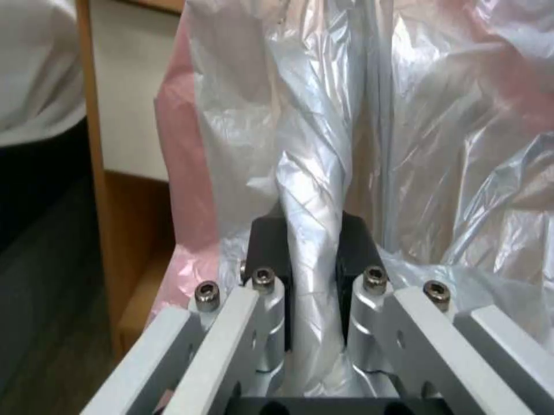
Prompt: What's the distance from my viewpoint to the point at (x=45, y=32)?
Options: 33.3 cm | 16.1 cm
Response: 33.3 cm

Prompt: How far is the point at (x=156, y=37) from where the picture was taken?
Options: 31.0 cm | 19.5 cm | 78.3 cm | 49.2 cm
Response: 31.0 cm

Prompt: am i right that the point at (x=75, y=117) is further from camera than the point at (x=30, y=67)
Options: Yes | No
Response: Yes

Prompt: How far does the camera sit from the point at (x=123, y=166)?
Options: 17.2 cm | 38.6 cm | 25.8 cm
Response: 38.6 cm

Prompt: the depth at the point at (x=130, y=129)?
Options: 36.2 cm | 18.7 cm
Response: 36.2 cm

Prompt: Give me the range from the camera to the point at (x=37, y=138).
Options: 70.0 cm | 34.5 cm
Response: 34.5 cm

